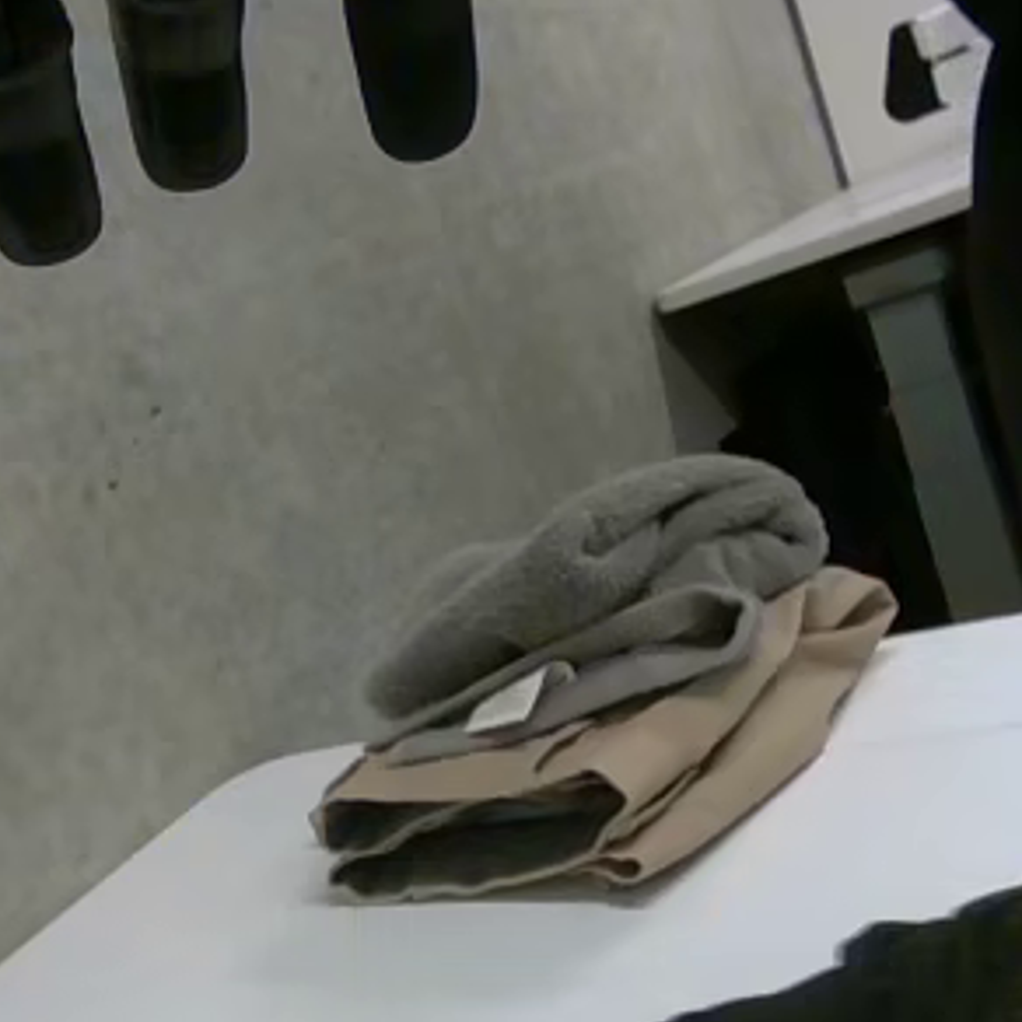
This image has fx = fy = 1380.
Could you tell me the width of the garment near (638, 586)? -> Approximately 0.08 m.
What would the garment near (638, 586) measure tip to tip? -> Approximately 0.22 m.
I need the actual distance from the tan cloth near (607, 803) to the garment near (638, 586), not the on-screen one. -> Approximately 0.10 m.
